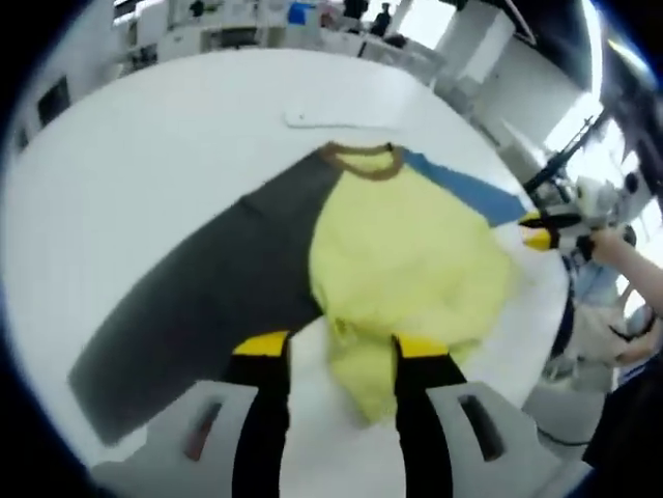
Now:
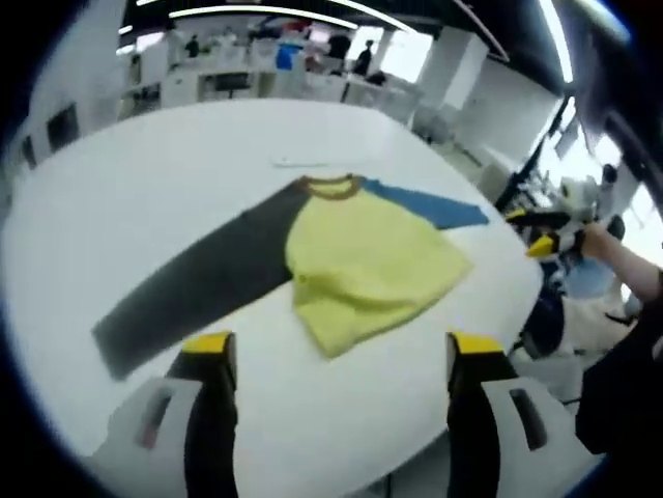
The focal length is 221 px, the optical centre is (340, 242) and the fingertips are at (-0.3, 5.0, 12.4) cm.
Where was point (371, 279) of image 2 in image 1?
[420, 300]
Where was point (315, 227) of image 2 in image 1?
[350, 220]
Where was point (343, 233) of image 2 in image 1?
[389, 234]
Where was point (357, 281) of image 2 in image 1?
[403, 304]
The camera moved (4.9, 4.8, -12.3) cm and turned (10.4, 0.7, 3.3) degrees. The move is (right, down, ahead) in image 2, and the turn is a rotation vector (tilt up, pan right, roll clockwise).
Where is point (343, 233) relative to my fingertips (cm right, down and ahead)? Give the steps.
Match in image 1: (389, 234)
Lens distortion: small
Corrected for the turn = (389, 234) rotated by (-10.4, -0.7, -3.3) degrees = (387, 272)
Disparity in x = 387 - 343 = 44 px
Pixels from centre = 387 - 340 = 47 px
Depth = (focal length × move right - pixels from centre × move ahead) / disparity = (221 × 4.9 - 47 × (-12.3)) / 44 = (1082.9 - (-578.1)) / 44 = 1661 / 44 = 37.8 cm
Right of the camera = (x - centre x) × depth / focal length = (343 - 340) × 37.8 / 221 = 0.5 cm
Down from the camera = (y - centre y) × depth / focal length = (233 - 242) × 37.8 / 221 = -1.5 cm
From the fingertips = (right, down, depth) - fingertips = (0.5, -1.5, 37.8) - (-0.3, 5.0, 12.4) = (0.8, -6.5, 25.4) cm
If I closed now, would that point be between the fingertips? no
